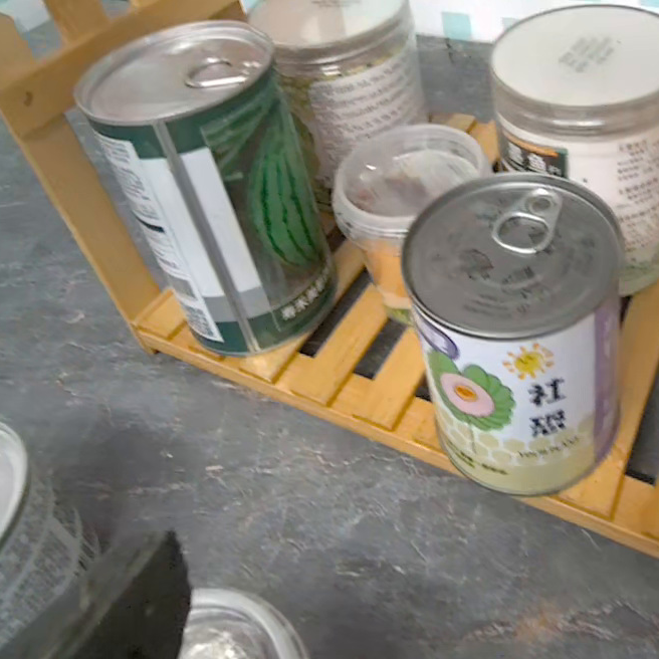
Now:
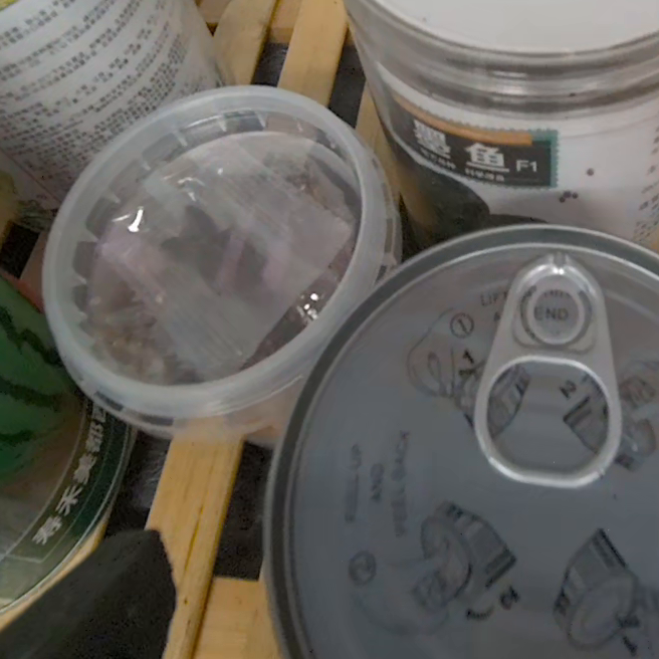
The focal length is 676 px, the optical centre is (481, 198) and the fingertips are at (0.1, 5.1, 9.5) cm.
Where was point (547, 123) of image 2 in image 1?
[563, 143]
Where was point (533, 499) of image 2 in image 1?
[507, 253]
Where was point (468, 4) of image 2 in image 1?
[538, 87]
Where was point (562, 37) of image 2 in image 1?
[570, 102]
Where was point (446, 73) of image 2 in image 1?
[522, 114]
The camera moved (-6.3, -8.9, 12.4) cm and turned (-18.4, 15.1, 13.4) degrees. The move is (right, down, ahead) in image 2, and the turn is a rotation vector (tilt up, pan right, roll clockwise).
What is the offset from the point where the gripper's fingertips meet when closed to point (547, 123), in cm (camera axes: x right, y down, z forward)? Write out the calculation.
Match in image 1: (563, 143)
Lens distortion: small
With the camera's turn undone = (563, 143) rotated by (18.4, -15.1, -13.4) degrees = (339, -88)
Shift in y = -88 - 123 = -211 px
Pixels from centre = -88 - 198 = -286 px
Depth = (focal length × move down - pixels from centre × move ahead) / shift = (676 × (-8.9) - (-286) × 12.4) / (-211) = (-6016.4 - (-3546.4)) / (-211) = -2470 / (-211) = 11.7 cm
Right of the camera = (x - centre x) × depth / focal length = (547 - 481) × 11.7 / 676 = 1.1 cm
Down from the camera = (y - centre y) × depth / focal length = (123 - 198) × 11.7 / 676 = -1.3 cm
Offset = (right, down, depth) - fingertips = (1.1, -1.3, 11.7) - (0.1, 5.1, 9.5) = (1.0, -6.4, 2.2) cm
Would the fingertips close on that exact spot? no
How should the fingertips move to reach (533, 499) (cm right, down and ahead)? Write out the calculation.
Match in image 1: (507, 253)
Lens distortion: small
With the camera's turn undone = (507, 253) rotated by (18.4, -15.1, -13.4) degrees = (311, 46)
Shift in y = 46 - 499 = -453 px
Pixels from centre = 46 - 198 = -152 px
Depth = (focal length × move down - pixels from centre × move ahead) / shift = (676 × (-8.9) - (-152) × 12.4) / (-453) = (-6016.4 - (-1884.8)) / (-453) = -4131.6 / (-453) = 9.1 cm
Right of the camera ≈ 0.7 cm
Down from the camera ≈ 3.8 cm
Offset = (right, down, depth) - fingertips = (0.7, 3.8, 9.1) - (0.1, 5.1, 9.5) = (0.6, -1.3, -0.4) cm
Would the fingertips close on that exact spot? maybe
